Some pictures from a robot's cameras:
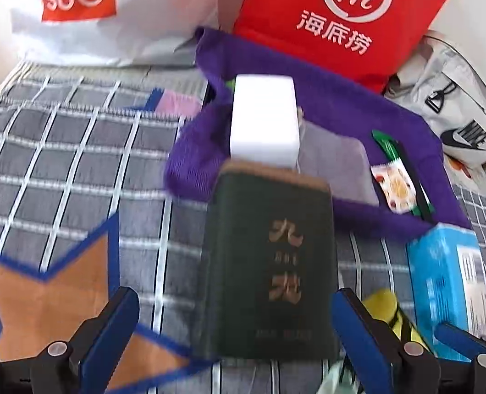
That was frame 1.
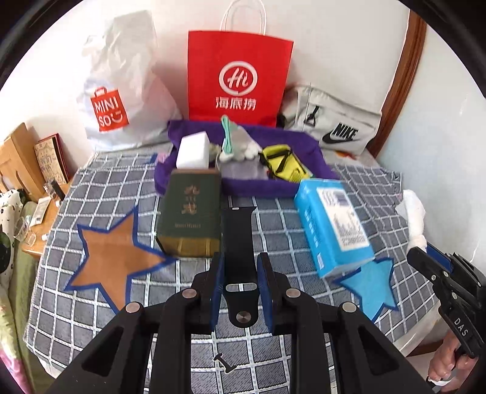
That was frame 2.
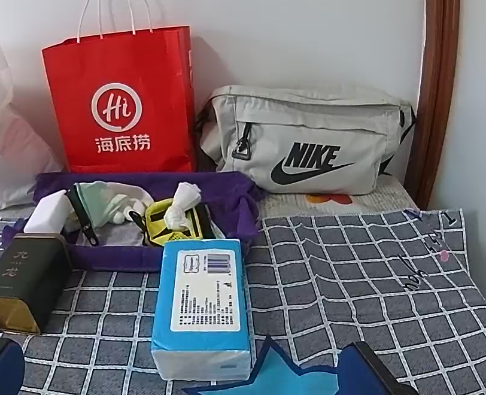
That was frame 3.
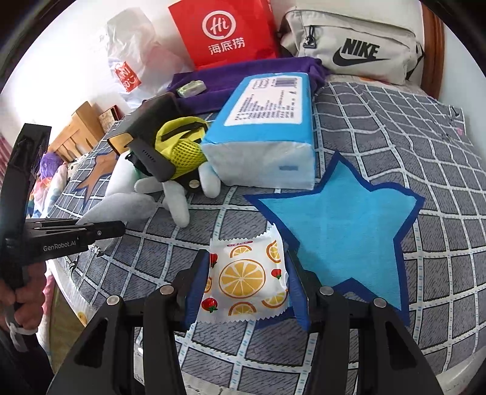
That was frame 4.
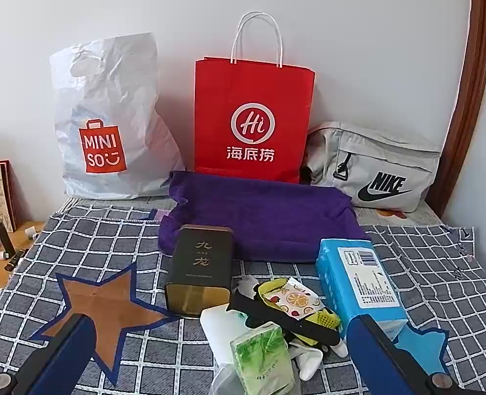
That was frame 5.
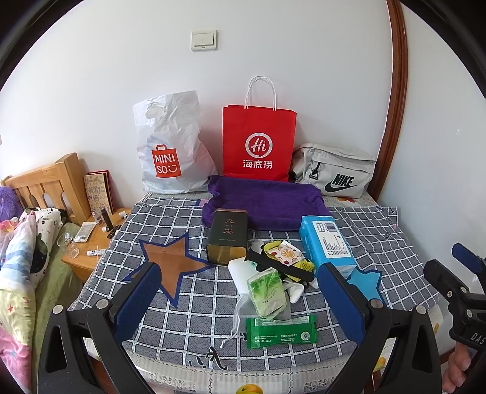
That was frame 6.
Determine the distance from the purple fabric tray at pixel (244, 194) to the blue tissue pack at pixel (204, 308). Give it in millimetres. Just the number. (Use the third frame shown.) 250
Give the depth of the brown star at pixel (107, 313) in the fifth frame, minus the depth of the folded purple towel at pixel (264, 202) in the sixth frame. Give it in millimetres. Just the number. -233
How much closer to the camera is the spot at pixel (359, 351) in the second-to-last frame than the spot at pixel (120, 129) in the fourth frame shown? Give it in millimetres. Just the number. 132
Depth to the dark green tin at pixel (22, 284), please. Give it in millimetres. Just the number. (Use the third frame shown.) 342
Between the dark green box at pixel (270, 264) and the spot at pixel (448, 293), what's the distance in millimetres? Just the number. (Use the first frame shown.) 187
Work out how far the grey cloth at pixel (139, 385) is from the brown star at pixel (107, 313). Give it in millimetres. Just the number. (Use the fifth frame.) 113
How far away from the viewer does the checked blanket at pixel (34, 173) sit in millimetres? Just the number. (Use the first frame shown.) 188
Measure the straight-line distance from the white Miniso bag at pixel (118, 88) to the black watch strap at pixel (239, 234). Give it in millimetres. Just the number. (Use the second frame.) 345
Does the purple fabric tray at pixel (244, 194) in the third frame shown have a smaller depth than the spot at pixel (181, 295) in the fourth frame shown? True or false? false
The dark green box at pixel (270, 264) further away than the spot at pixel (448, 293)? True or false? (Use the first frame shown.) false
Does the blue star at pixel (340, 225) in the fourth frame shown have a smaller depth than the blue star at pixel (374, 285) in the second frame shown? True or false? true
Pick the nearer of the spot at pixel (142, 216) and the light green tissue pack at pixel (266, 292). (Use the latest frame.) light green tissue pack at pixel (266, 292)
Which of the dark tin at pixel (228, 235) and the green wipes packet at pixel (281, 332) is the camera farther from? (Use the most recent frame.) dark tin
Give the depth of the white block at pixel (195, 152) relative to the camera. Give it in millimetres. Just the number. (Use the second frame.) 298
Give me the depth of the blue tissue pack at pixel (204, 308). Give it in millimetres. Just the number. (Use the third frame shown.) 338
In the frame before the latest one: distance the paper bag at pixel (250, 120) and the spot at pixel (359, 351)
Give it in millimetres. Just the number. 522
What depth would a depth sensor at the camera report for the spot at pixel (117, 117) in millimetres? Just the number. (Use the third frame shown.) 570
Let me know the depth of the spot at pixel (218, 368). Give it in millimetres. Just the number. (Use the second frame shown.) 165
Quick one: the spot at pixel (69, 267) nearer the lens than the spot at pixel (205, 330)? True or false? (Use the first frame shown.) false
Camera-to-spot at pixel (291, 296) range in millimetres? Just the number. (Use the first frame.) 140
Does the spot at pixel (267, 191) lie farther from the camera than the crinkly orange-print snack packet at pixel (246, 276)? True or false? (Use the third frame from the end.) true
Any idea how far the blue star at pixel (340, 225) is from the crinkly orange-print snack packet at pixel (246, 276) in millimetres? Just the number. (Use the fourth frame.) 80
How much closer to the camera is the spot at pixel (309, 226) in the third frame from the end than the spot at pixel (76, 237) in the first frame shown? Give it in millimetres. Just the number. 41
